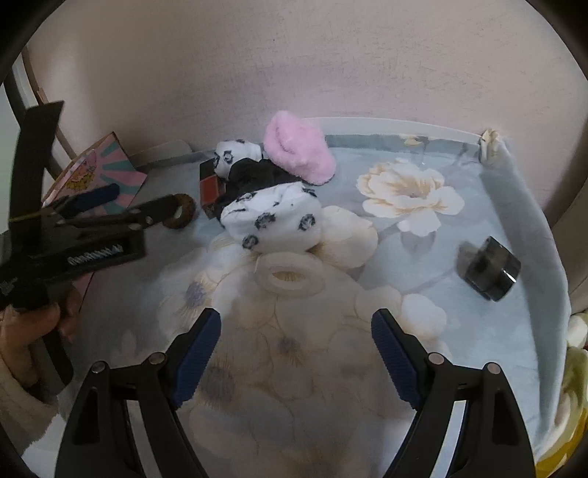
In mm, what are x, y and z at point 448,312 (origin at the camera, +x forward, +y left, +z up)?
(106, -89, -39)

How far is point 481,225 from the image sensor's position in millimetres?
131

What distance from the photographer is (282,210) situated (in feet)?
0.412

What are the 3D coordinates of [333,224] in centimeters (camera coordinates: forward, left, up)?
(15.5, -2.5, 1.6)

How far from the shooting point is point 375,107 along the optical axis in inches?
7.08

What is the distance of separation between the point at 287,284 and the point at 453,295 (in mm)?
106

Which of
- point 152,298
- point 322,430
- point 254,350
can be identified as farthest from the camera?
point 152,298

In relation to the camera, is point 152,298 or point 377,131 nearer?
point 152,298

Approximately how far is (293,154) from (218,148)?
0.075 m

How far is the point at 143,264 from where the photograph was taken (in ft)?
0.564

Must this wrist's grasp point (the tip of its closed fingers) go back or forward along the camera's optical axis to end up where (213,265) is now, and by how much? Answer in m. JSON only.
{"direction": "forward", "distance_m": 0.029}

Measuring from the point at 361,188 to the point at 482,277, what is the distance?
11.3 centimetres

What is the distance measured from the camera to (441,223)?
0.459 ft

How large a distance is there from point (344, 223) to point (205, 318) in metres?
0.108

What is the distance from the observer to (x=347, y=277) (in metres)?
0.132

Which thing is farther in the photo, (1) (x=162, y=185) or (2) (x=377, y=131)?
(1) (x=162, y=185)

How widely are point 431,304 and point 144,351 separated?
19.9 cm

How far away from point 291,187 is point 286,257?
0.143ft

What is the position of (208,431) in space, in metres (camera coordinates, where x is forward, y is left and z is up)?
(0.092, 0.053, -0.109)

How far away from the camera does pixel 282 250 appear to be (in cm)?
14.2

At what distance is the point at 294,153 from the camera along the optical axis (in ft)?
0.527

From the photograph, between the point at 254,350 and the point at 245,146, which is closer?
the point at 254,350

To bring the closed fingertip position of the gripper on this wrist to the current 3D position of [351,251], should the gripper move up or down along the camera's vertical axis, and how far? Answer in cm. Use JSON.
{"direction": "up", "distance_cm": 3.4}

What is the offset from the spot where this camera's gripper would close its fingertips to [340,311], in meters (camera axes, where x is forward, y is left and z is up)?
(-0.007, -0.024, 0.000)

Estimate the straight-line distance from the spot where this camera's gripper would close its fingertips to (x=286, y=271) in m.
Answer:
0.026

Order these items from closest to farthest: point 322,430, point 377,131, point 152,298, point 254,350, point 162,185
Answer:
point 322,430 → point 254,350 → point 152,298 → point 377,131 → point 162,185

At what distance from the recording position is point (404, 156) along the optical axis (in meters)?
0.185
